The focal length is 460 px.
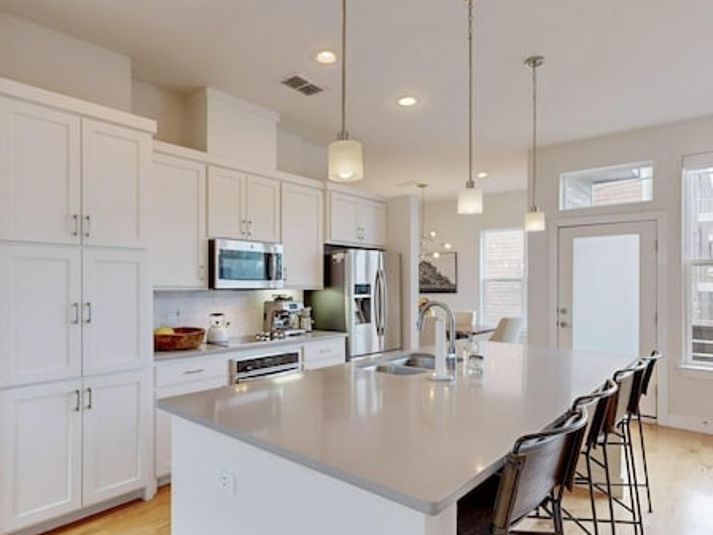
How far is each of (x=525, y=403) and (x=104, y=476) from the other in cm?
236

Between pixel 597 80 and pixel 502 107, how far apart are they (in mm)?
754

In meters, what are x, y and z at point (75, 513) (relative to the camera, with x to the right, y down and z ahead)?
(-1.61, 1.41, 2.48)

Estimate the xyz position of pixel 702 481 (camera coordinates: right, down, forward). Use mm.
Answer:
(2408, 1502, 3285)

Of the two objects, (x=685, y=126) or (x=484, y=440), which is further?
(x=685, y=126)

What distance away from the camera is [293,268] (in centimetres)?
419

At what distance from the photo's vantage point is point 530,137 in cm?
506

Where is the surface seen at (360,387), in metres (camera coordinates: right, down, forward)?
(0.01, 0.54, 2.05)

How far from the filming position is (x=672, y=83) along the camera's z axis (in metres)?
3.80

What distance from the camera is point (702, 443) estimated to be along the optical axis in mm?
4125

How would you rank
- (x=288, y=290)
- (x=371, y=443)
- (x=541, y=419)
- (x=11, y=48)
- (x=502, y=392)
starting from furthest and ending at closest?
1. (x=288, y=290)
2. (x=11, y=48)
3. (x=502, y=392)
4. (x=541, y=419)
5. (x=371, y=443)

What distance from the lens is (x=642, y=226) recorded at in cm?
482

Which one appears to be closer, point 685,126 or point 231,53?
point 231,53

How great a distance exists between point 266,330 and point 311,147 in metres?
2.18

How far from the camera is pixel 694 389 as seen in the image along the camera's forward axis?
452cm

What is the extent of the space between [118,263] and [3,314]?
25.5 inches

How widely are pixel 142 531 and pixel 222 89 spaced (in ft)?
10.4

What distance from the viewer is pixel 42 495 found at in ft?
7.51

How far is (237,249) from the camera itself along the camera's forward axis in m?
3.66

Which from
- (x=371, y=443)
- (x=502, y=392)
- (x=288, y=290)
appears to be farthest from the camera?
(x=288, y=290)

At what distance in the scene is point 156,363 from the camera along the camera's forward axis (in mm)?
2867

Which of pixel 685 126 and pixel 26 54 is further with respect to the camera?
pixel 685 126

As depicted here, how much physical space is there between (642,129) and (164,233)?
15.4 feet
